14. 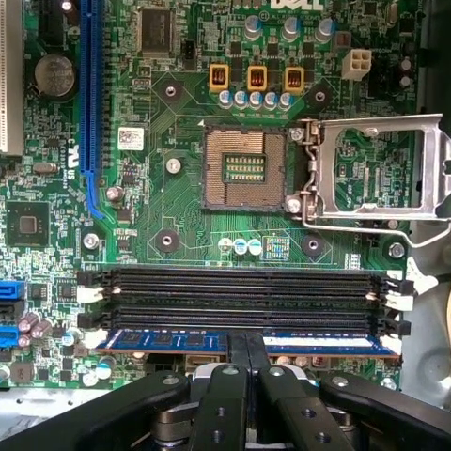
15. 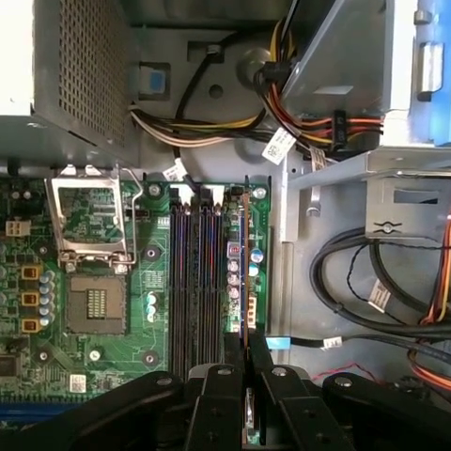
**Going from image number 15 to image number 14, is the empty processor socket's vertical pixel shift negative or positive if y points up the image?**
positive

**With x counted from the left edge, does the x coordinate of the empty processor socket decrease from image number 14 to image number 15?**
yes

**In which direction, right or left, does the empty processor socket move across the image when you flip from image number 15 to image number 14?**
right

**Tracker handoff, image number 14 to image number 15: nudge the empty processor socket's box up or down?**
down

